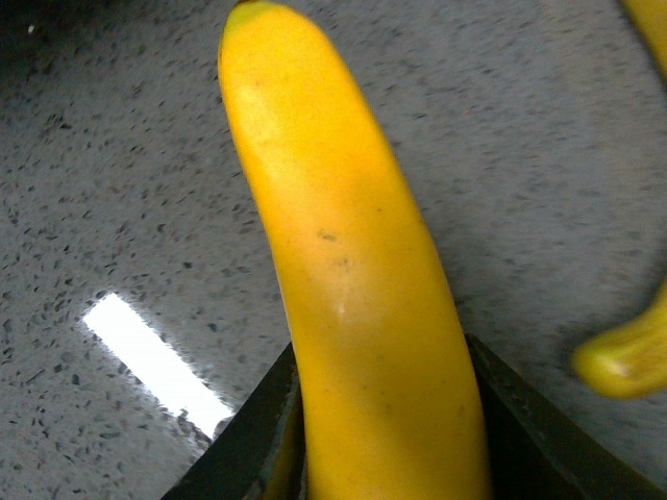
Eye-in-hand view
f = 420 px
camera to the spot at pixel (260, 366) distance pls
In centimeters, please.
~11.9 centimeters
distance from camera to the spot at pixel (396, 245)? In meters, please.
~0.076 meters
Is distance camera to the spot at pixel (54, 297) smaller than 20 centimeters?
Yes
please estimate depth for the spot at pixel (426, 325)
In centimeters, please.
~7.3 centimeters
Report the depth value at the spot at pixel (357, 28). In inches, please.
~5.9 inches
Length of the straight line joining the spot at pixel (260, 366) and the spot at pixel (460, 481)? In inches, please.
~2.6 inches
